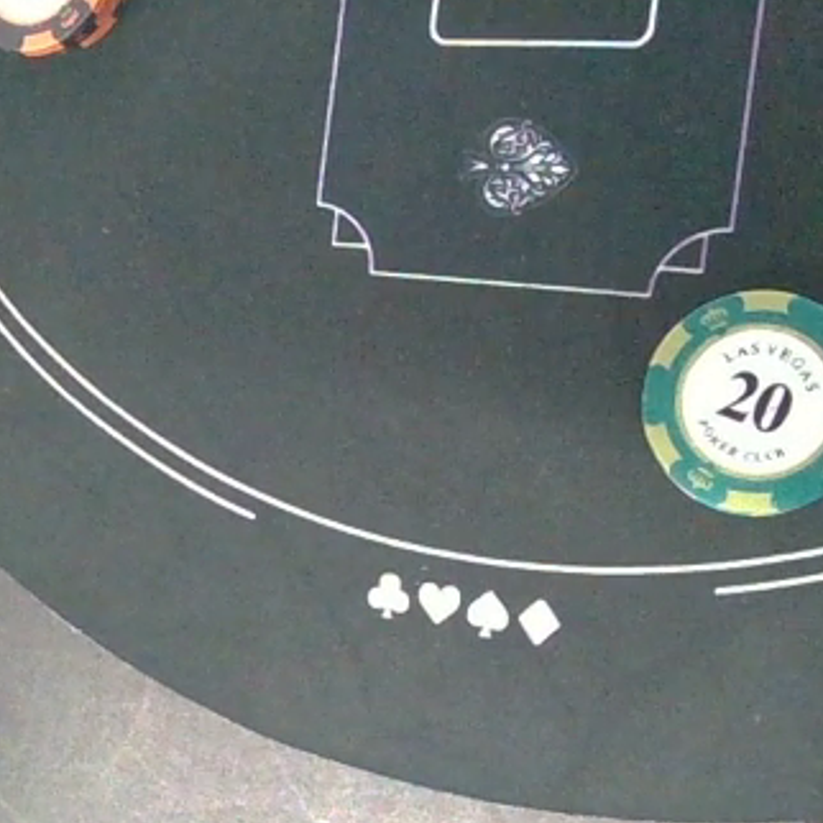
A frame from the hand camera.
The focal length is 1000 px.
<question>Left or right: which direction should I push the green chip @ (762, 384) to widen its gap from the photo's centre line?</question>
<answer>Right.</answer>
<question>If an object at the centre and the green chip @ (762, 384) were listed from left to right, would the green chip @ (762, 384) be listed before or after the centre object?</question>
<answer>After.</answer>
